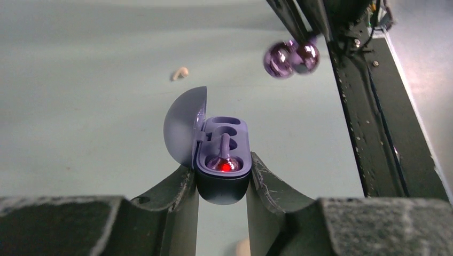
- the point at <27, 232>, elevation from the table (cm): 31.9
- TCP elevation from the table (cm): 20.9
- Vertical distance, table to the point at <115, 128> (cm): 0.0
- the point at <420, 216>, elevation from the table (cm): 31.9
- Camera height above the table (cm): 35.3
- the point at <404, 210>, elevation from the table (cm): 31.9
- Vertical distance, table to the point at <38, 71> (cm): 0.0
